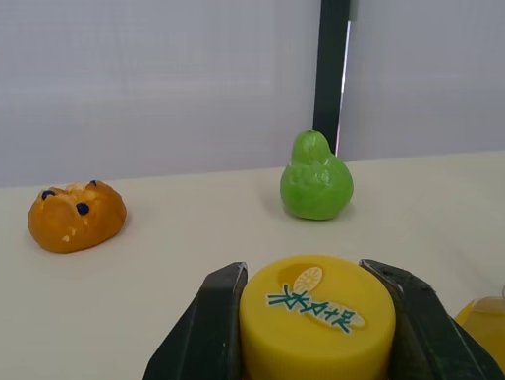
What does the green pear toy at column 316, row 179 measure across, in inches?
Approximately 2.8in.
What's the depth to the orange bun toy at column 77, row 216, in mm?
Approximately 340mm.
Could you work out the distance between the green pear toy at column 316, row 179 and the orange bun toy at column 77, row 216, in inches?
Approximately 8.7in.
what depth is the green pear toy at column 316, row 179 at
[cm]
Approximately 37.2cm.
